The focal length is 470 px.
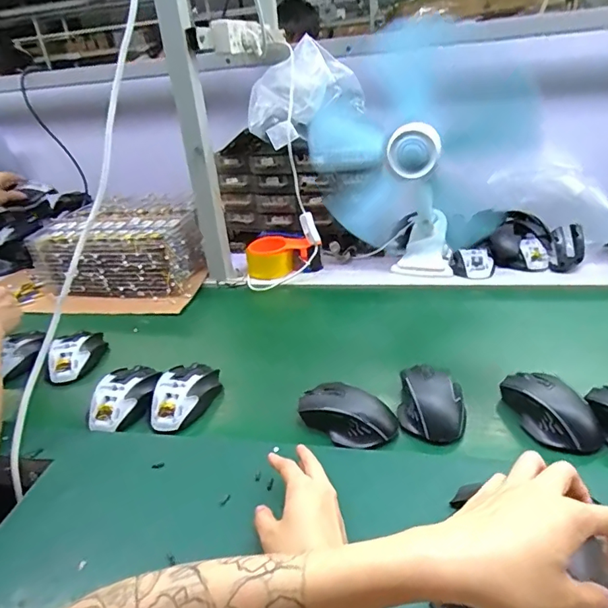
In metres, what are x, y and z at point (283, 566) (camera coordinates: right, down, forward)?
(-0.012, 0.155, 0.279)

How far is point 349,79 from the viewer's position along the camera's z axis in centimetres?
87.1

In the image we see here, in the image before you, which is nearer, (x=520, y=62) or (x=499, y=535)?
(x=499, y=535)

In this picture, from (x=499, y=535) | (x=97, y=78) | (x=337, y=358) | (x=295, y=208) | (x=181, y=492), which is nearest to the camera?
(x=499, y=535)

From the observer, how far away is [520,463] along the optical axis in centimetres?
33.2

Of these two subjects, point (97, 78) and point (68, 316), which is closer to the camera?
point (68, 316)

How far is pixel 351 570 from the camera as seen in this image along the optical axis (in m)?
0.261

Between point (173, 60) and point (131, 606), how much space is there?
2.221 ft

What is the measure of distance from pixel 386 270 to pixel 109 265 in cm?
52.1

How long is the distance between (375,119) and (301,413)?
1.900 feet

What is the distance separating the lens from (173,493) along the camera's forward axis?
0.533 metres

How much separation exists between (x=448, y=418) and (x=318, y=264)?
0.476 m

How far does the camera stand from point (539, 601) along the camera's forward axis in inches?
9.69

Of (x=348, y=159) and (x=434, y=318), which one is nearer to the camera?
(x=434, y=318)

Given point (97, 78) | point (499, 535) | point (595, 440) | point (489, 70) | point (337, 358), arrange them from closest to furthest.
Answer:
point (499, 535), point (595, 440), point (337, 358), point (489, 70), point (97, 78)

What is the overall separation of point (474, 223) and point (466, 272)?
22.4cm

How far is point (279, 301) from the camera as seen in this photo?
0.856m

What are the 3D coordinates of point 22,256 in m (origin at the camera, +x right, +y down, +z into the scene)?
(-0.682, -0.116, 1.148)

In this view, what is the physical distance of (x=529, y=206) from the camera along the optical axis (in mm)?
907

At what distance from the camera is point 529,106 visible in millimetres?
846

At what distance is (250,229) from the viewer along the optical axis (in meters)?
1.027

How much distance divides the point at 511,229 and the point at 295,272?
0.405 metres

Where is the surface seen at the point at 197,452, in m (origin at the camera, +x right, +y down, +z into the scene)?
(-0.122, 0.169, 0.542)
